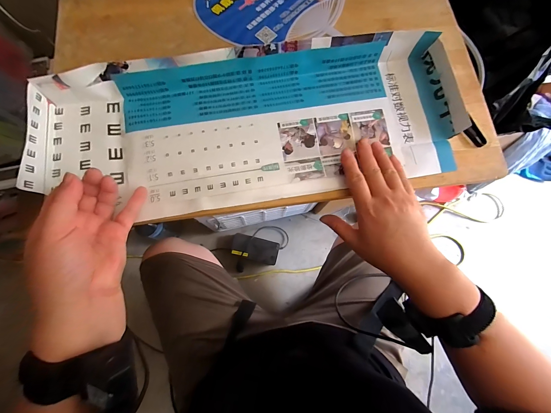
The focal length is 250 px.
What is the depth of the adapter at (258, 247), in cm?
87.0
